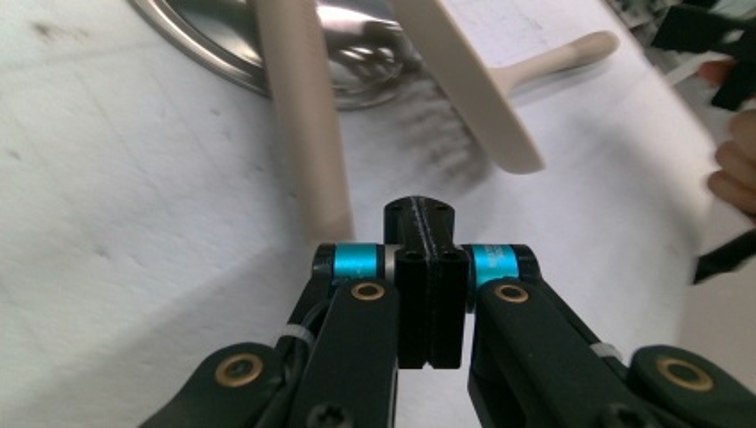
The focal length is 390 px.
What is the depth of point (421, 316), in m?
0.072
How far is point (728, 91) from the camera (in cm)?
22.9
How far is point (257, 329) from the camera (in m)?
0.111
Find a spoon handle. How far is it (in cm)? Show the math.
Location: (293, 40)
Opposite edges: (279, 124), (335, 115)
Size in pixels = √((335 - 279)² + (124 - 115)²) = 57 px
True size ≈ 1.7 cm
Depth = focal length · true size / size in pixels = 390 · 1.7 / 57 = 11.6 cm
